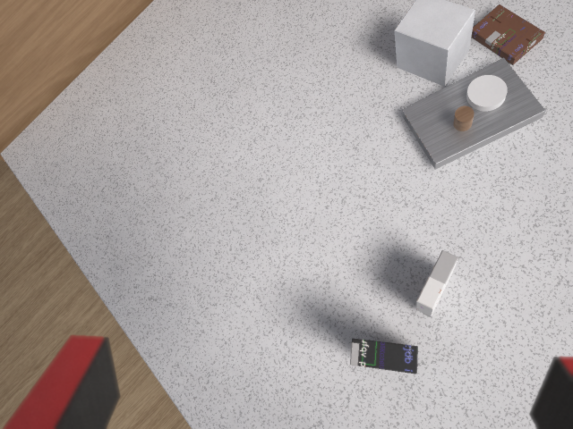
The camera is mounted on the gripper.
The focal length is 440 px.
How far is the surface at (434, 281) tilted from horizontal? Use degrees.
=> 0°
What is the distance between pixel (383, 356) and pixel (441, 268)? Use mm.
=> 97mm
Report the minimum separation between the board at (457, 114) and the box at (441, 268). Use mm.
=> 108mm
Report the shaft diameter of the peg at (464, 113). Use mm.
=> 19mm
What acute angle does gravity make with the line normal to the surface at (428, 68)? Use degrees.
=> 90°
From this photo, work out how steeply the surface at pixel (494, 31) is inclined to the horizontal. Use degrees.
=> 0°
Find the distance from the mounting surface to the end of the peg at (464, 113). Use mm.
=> 21mm
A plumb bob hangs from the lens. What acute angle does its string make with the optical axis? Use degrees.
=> 24°
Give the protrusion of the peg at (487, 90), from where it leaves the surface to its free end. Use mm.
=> 9mm
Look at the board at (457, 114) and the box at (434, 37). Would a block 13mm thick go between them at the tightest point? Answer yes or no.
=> no
